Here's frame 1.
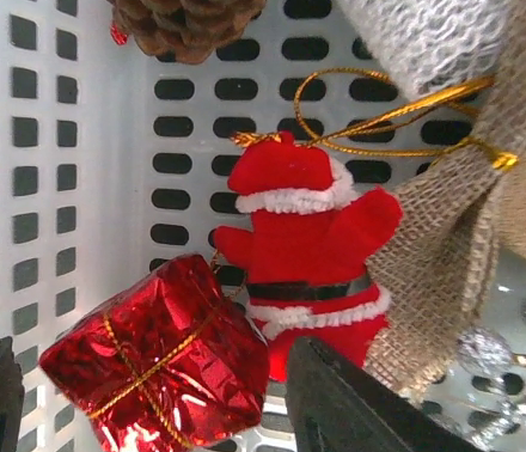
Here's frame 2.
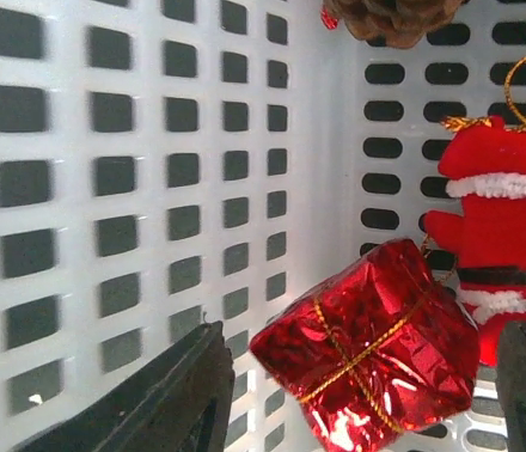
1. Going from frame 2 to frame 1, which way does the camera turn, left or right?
Right.
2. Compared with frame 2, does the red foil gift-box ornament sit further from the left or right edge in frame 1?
Right.
